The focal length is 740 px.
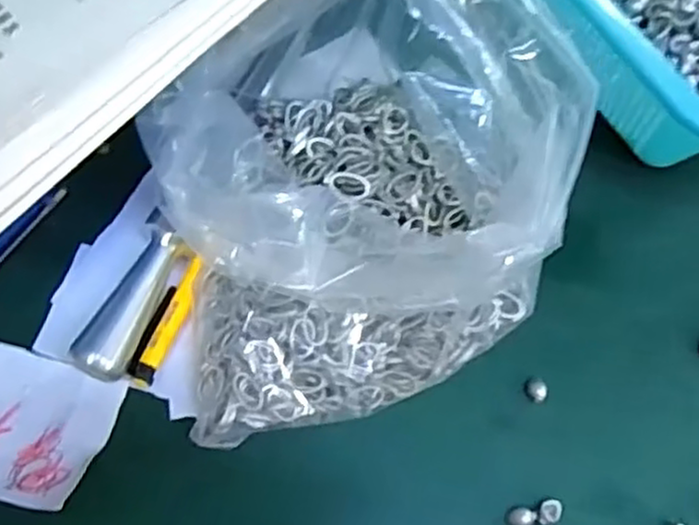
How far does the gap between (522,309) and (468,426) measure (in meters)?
0.052

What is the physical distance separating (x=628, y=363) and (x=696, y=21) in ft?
0.572

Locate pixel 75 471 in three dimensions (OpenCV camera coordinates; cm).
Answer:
(-10.2, 7.7, 26.9)

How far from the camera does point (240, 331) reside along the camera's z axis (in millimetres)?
284

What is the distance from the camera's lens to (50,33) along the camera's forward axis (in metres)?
0.214

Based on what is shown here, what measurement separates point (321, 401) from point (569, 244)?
0.434 ft

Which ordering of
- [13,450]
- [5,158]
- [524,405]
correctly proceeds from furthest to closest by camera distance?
[524,405]
[13,450]
[5,158]

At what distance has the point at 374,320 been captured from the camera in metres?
0.287

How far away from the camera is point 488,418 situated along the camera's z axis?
29.8 centimetres

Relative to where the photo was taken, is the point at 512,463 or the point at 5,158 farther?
the point at 512,463

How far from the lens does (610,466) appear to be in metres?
0.297

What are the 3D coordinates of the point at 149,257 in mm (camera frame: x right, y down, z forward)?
(-79, -2, 289)

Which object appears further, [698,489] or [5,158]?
[698,489]

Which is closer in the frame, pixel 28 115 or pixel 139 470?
pixel 28 115

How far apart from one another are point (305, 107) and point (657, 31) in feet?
0.608

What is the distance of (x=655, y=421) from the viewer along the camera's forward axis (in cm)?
30.6

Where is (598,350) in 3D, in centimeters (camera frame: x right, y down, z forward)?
(10.4, 3.7, 31.4)

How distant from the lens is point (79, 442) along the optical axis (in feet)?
0.901

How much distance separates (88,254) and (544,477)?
205mm

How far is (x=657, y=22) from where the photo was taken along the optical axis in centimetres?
36.2

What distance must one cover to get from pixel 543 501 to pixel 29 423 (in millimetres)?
198

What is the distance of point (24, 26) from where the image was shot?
21.5 centimetres

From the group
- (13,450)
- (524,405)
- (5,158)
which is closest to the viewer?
(5,158)
